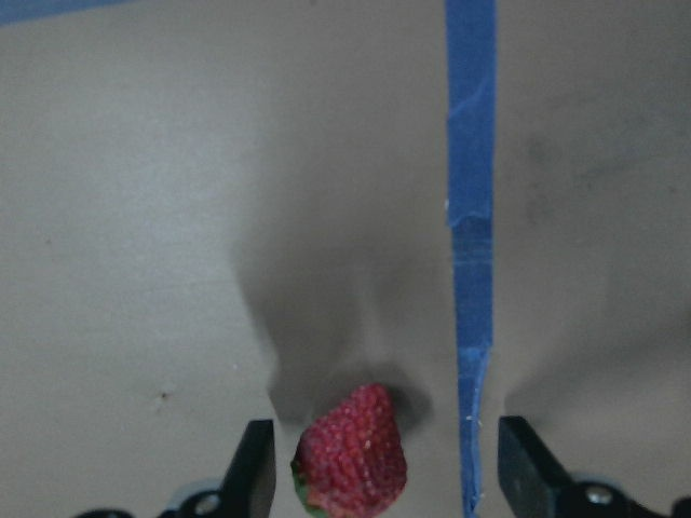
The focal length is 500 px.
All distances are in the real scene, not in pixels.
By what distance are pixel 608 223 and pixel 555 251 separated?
1.4 centimetres

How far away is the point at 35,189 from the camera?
0.121 m

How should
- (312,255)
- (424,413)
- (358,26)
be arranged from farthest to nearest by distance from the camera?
(424,413)
(312,255)
(358,26)

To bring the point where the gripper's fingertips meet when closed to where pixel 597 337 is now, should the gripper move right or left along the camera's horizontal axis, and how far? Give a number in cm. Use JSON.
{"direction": "right", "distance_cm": 5.6}

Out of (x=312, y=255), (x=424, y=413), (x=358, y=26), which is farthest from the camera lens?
(x=424, y=413)

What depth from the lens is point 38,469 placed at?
0.560ft

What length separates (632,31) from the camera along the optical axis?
10.1 cm

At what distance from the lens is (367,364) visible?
14.5cm

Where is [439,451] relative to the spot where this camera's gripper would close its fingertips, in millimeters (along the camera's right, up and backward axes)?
(18, -4, 0)

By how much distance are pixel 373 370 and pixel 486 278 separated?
0.140ft

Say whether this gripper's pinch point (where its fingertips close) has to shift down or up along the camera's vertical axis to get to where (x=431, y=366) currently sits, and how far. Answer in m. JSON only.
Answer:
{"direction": "up", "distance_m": 0.027}

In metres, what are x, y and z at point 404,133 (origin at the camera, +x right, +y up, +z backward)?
(0.013, 0.028, -0.112)

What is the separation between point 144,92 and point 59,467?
0.441 ft

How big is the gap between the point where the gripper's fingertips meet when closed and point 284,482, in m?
0.039

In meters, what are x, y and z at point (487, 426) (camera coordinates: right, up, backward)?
(0.043, -0.051, -0.155)

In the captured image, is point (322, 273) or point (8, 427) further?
point (8, 427)

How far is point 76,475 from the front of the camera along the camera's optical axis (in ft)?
0.562

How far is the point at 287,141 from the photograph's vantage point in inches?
4.47

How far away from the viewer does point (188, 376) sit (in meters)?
0.148

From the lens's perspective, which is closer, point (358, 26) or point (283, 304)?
point (358, 26)

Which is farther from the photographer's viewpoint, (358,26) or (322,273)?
(322,273)

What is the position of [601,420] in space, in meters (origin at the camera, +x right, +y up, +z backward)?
(0.077, -0.048, -0.152)

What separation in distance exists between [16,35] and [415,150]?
0.088m

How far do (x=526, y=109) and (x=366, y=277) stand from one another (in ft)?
0.180

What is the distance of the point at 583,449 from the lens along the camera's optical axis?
15.8 cm

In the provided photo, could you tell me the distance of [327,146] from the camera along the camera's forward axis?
0.114 meters

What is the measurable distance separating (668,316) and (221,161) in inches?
4.81
